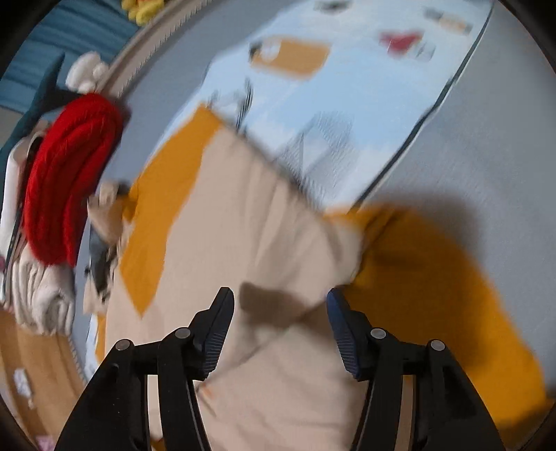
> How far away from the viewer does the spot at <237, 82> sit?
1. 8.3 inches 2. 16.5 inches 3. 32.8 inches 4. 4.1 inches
1.
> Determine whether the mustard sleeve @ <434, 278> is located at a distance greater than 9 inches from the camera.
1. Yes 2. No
2.
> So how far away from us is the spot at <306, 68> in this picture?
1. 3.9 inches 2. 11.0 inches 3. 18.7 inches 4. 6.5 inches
4.
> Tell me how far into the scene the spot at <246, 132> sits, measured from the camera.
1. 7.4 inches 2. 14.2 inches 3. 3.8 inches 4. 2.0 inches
1.
